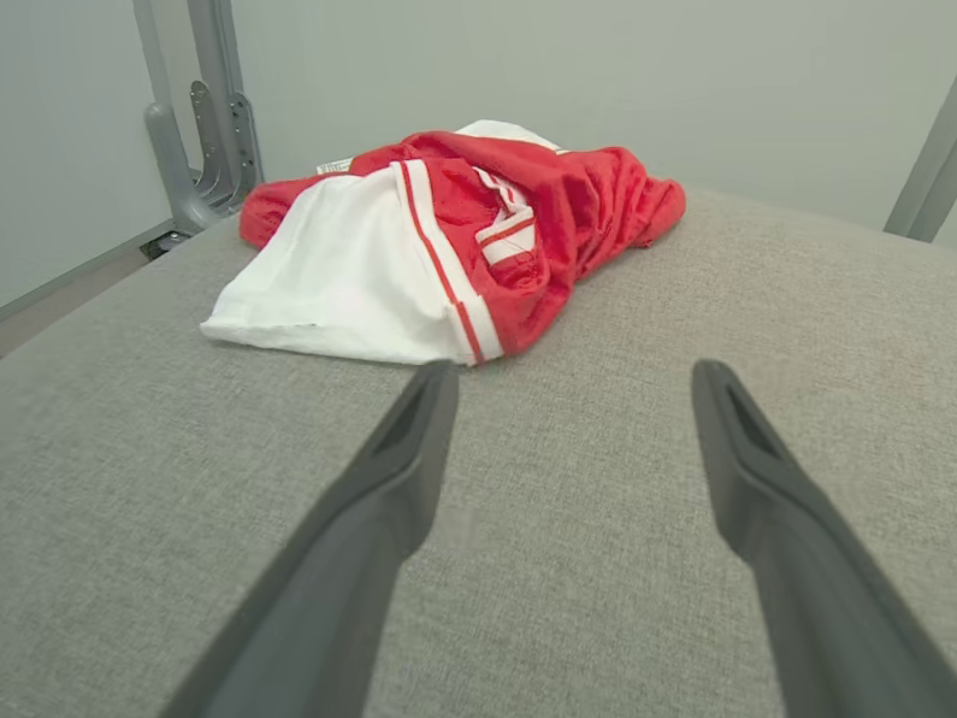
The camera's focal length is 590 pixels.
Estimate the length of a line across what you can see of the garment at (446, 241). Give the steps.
Physical span ~ 23.0 cm
Edge pixels: (245, 238), (649, 245)
Span in the image = sqrt((649 - 245)**2 + (245 - 238)**2) = 404 px
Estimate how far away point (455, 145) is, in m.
0.356
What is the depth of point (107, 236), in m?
0.732
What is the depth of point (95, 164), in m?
0.686
